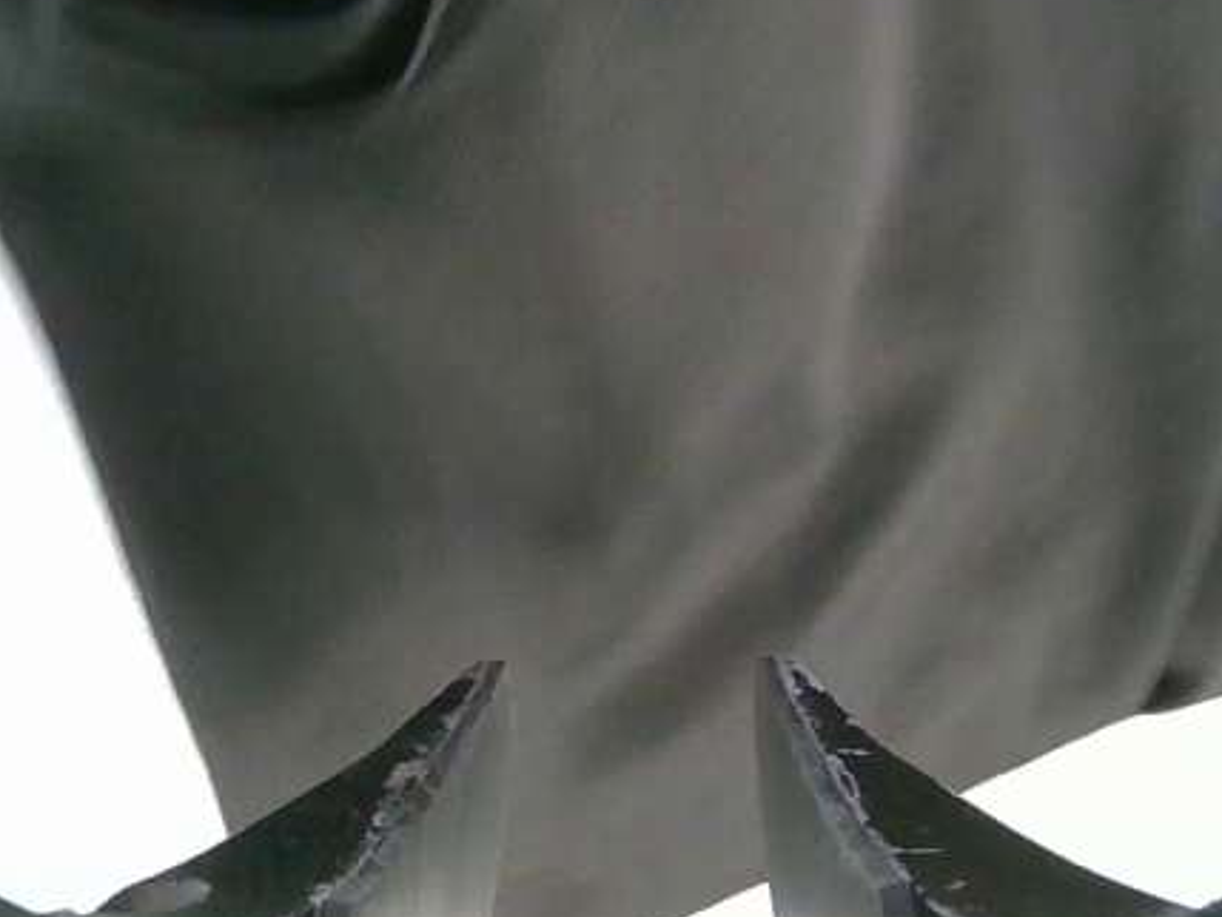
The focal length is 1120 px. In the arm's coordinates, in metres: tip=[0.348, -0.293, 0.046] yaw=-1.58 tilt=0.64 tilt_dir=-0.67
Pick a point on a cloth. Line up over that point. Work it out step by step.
Cloth: pixel (719, 291)
Where the gripper would land: (528, 576)
Error right in the picture ≈ 0.033 m
Error up in the picture ≈ 0.043 m
Picture right, in the arm's axes = (cos(yaw), sin(yaw)) = (cos(-1.58), sin(-1.58)) = (-0.009, -1.000)
Picture up, in the arm's axes = (-sin(yaw), cos(yaw)) = (1.000, -0.009)
Move = error right × picture right + error up × picture up = 0.033 × (-0.009, -1.000) + 0.043 × (1.000, -0.009) = (0.043, -0.033) m
Goal = tip + move = (0.348, -0.293) + (0.043, -0.033) = (0.391, -0.326) m
Distance to move = √(0.043² + (-0.033)²) = 0.054 m
Already lined up (within 0.02 m)? 0.054 ≥ 0.02, so no
